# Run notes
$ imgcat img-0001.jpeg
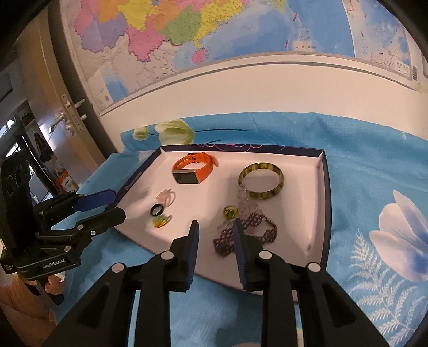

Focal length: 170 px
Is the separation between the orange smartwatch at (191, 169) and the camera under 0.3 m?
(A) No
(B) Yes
(B) Yes
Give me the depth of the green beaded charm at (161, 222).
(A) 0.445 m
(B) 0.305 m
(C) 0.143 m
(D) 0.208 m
(D) 0.208 m
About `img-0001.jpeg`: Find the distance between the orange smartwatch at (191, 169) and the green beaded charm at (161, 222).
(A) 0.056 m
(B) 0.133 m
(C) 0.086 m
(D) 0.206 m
(C) 0.086 m
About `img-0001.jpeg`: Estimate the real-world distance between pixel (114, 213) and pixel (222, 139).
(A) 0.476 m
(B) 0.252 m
(B) 0.252 m
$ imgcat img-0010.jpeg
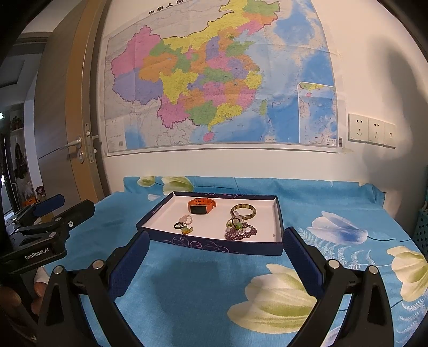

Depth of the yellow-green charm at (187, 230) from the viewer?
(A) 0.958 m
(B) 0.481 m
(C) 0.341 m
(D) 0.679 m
(C) 0.341 m
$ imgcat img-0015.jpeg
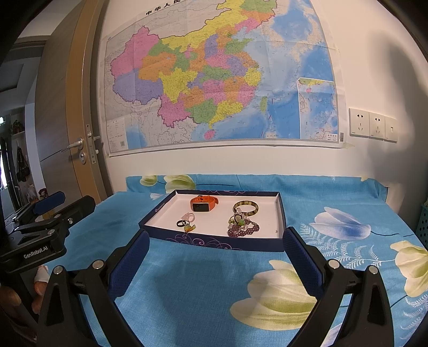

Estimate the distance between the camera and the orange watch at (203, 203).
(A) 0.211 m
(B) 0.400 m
(B) 0.400 m
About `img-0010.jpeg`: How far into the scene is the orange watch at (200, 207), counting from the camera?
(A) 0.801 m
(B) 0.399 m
(B) 0.399 m
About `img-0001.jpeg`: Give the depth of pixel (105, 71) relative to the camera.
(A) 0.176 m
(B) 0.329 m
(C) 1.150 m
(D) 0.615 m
(B) 0.329 m
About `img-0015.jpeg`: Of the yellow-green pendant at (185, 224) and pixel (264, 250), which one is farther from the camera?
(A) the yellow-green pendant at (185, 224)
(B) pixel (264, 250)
(A) the yellow-green pendant at (185, 224)
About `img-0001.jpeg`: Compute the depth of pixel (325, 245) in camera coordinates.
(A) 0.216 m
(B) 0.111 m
(B) 0.111 m
